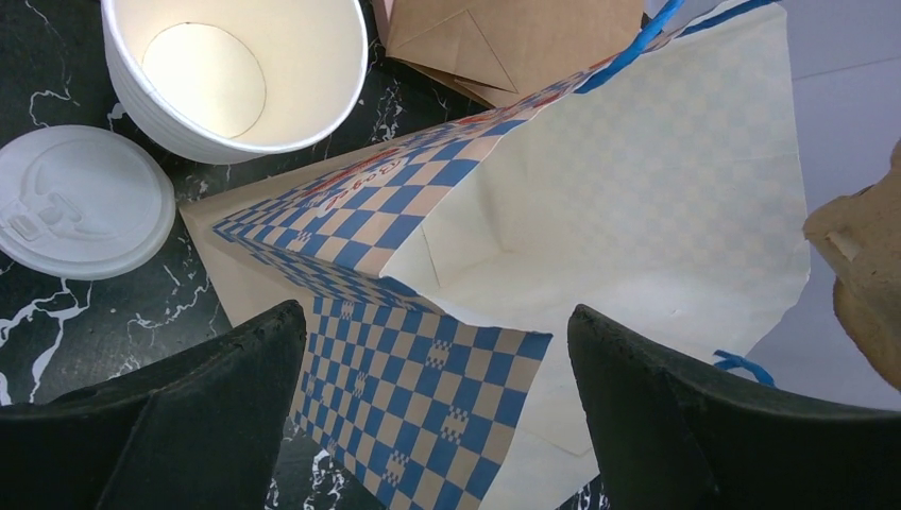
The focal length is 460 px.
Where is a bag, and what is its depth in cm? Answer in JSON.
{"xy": [605, 197], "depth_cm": 35.3}
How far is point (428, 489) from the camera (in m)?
0.160
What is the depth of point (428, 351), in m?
0.192
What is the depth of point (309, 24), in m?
0.203
